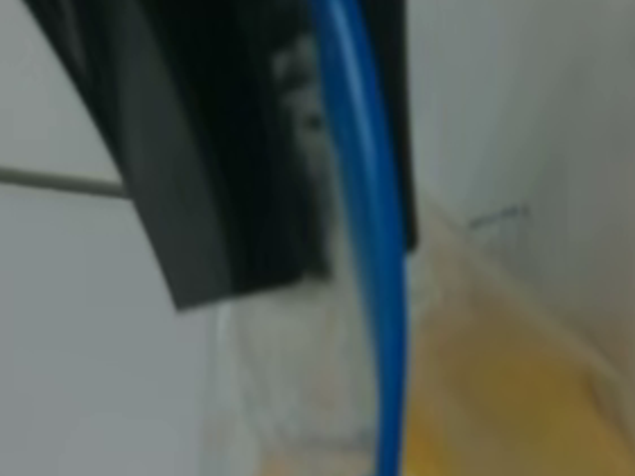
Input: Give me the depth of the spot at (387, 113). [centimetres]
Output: 14.6
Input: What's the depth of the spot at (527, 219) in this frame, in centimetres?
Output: 35.1
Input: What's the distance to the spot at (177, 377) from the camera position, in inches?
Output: 19.6
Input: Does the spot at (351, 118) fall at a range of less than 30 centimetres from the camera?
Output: yes
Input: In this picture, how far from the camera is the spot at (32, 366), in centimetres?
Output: 48.4
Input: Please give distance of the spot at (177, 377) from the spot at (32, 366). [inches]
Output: 2.0
